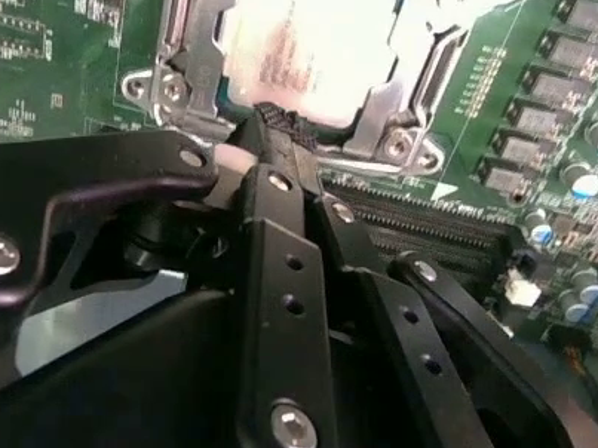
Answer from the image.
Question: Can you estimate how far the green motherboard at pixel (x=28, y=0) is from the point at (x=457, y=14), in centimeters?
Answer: about 12.2 cm

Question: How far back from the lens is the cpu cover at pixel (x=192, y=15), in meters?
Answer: about 0.157 m

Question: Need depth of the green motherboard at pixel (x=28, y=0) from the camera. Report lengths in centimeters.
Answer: about 16.2 cm

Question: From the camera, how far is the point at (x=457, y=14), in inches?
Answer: about 6.2 in

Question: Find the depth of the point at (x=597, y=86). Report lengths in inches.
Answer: about 6.8 in

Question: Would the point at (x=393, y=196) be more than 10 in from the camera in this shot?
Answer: no

